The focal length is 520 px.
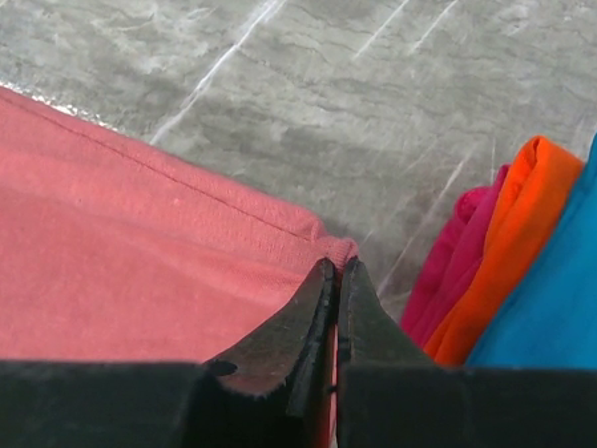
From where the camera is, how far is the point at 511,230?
185 millimetres

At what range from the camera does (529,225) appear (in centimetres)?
18.3

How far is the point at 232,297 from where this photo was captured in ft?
0.71

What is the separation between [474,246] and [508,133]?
6.6 cm

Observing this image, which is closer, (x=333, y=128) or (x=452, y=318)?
(x=452, y=318)

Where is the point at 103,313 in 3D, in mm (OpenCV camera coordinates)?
(-77, 35, 218)

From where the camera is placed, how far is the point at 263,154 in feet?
0.74

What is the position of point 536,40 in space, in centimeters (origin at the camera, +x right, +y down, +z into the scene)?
(11.4, -8.9, 23.7)

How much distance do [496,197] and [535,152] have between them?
0.03 metres

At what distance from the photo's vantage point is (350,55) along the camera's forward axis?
227mm

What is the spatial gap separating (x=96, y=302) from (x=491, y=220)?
0.529 ft

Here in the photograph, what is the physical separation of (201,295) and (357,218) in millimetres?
74

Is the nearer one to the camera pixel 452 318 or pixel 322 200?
pixel 452 318

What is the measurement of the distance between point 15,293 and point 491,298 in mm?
183

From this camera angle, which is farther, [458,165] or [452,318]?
[458,165]

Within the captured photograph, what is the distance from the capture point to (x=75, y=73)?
0.21 meters

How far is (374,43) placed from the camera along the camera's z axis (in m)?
0.23

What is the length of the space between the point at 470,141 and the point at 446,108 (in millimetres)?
19

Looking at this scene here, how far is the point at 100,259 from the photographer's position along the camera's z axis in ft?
0.71

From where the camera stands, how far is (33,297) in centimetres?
21.6

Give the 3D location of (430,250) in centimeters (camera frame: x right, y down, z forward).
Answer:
(6.0, 1.2, 23.5)
